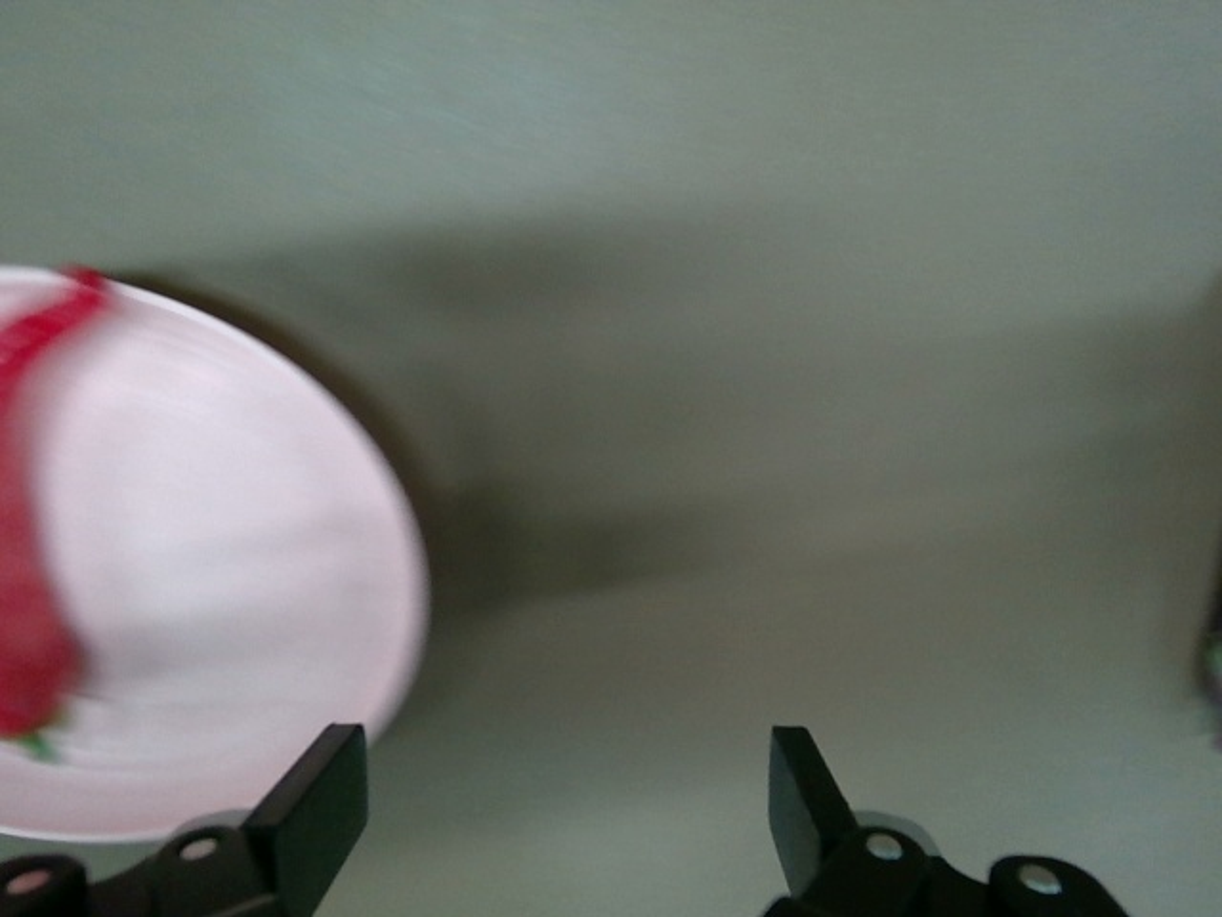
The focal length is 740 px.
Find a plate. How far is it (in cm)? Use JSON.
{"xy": [226, 524], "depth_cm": 25.0}
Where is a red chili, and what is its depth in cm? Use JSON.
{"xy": [41, 648], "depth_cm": 23.8}
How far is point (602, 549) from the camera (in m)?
0.287
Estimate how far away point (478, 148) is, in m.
0.229
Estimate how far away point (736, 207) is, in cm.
25.0
